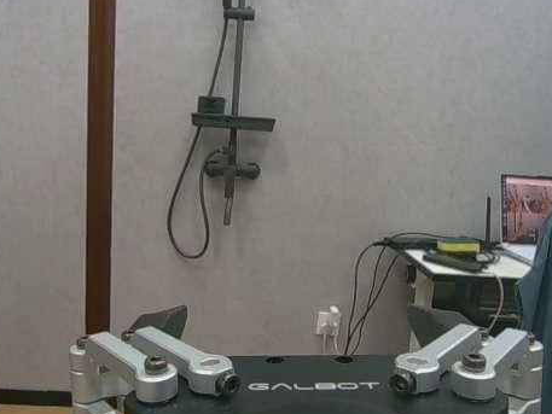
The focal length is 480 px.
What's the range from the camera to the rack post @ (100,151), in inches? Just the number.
36.7
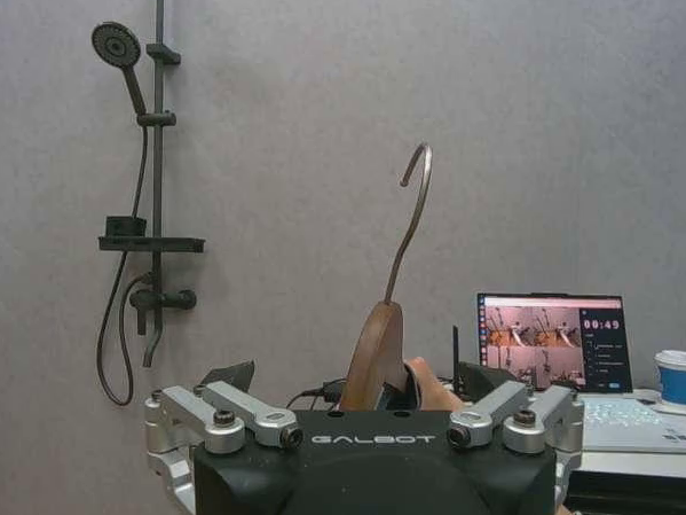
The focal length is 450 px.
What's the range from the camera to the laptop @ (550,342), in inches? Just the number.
41.4
